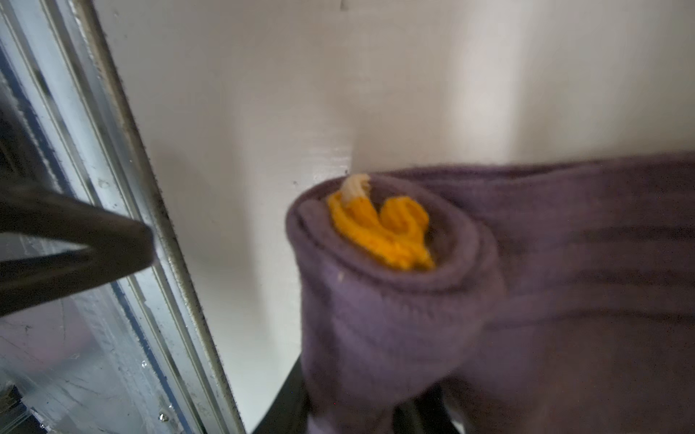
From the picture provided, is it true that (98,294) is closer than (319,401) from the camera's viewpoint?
No

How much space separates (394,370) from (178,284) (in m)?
0.136

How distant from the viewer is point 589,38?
0.170ft

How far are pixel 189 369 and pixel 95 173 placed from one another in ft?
0.442

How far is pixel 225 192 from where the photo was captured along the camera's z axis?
103 millimetres

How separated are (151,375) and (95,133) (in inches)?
7.14

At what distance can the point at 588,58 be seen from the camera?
53mm

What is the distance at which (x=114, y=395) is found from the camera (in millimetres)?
239

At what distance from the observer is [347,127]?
7.6 centimetres

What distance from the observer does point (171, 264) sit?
13.5 cm

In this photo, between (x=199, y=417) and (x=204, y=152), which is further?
(x=199, y=417)

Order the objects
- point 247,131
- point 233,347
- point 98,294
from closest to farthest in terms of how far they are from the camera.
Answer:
point 247,131, point 233,347, point 98,294

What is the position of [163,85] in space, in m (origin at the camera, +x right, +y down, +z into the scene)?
(-0.074, -0.045, 0.094)

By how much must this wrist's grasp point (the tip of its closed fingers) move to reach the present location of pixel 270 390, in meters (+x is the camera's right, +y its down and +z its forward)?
(-0.051, 0.054, 0.058)

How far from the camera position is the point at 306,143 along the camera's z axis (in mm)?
83

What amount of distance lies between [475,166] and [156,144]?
0.418ft

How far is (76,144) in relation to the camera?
122 millimetres

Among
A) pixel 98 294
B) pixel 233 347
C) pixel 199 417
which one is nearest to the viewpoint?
pixel 233 347

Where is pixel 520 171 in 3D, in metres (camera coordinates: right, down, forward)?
(0.044, -0.010, 0.065)

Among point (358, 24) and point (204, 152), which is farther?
point (204, 152)

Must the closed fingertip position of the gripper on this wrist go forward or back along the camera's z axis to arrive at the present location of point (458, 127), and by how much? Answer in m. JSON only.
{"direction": "back", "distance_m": 0.028}

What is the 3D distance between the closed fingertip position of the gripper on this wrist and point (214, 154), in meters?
0.090

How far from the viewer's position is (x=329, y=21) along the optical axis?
67 millimetres

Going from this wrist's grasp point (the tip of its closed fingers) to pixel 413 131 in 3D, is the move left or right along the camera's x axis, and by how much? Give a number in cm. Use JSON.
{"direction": "right", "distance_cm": 1.8}

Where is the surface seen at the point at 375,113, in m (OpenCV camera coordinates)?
(0.006, -0.027, 0.072)

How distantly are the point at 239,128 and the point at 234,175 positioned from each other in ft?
0.062
